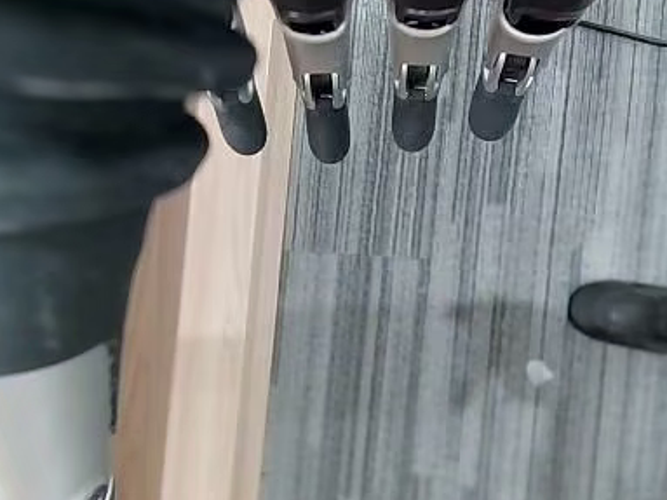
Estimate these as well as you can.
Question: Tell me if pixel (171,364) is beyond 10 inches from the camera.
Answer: yes

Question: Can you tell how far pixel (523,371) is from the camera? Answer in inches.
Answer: 24.2

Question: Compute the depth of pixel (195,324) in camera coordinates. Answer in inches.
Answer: 27.4

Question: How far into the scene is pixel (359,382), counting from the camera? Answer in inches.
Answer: 26.8

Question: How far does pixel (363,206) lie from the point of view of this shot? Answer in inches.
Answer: 27.8

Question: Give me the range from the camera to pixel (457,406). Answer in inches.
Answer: 25.0

